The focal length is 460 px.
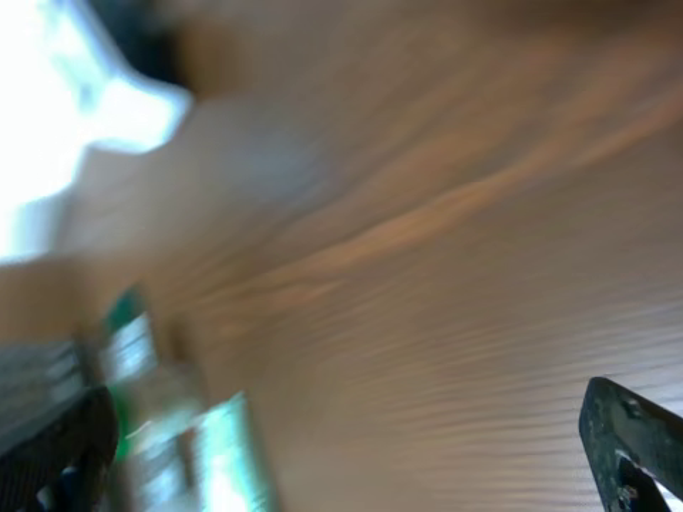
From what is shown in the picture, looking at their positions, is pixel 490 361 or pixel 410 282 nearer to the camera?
pixel 490 361

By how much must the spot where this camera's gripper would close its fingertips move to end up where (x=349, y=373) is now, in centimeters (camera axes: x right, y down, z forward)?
(0.5, 3.7, 18.6)

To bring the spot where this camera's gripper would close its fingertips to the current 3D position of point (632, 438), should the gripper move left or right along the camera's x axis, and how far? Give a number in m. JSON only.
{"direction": "right", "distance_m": 0.050}

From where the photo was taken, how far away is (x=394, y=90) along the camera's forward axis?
228 millimetres

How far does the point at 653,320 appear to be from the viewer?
6.20 inches

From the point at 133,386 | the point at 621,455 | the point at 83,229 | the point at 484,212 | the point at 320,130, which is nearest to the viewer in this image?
the point at 621,455

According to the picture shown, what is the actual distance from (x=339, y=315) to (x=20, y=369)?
0.599 metres

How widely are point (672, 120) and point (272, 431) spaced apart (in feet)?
1.052

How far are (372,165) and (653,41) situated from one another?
0.432ft

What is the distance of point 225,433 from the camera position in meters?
0.384

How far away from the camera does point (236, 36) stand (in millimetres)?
328

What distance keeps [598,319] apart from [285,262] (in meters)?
0.200

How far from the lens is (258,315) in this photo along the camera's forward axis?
1.156 feet

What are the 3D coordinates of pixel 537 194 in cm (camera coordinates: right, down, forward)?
(7.7, -2.5, 18.2)

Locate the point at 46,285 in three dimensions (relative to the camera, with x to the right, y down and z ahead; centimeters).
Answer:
(-63.6, 6.3, 98.6)

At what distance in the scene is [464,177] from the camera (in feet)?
0.674

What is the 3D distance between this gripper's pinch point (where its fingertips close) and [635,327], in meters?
0.124

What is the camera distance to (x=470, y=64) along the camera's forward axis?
7.75 inches

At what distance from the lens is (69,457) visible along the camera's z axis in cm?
8.0

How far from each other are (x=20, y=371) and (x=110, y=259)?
0.702ft

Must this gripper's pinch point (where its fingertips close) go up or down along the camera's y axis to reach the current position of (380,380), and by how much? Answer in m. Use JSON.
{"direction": "down", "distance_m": 0.036}

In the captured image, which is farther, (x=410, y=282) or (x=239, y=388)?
(x=239, y=388)

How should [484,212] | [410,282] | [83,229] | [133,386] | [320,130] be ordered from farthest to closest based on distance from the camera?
[83,229] > [133,386] > [320,130] > [410,282] > [484,212]

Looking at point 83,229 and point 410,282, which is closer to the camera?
point 410,282

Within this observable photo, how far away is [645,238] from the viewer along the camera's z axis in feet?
0.513

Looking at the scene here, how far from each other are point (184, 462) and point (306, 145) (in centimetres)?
40.1

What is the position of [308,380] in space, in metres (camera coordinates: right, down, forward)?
(-0.023, 0.085, 0.314)
